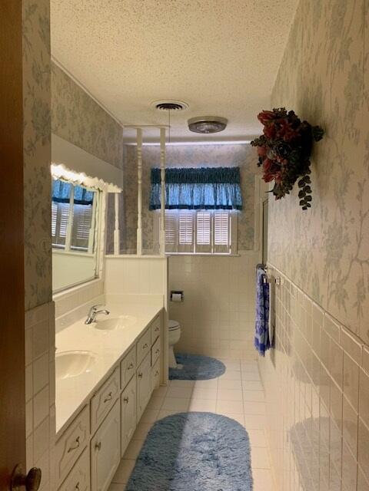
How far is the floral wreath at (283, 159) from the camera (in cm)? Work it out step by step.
Opposite edges: (278, 107), (278, 200)
True span ~ 34.2 cm
Span in the image = 200 - 107 = 93 px
Focal length ~ 360 px
Depth = focal length * true span / span in the image = 360 * 34.2 / 93 = 132.4 cm
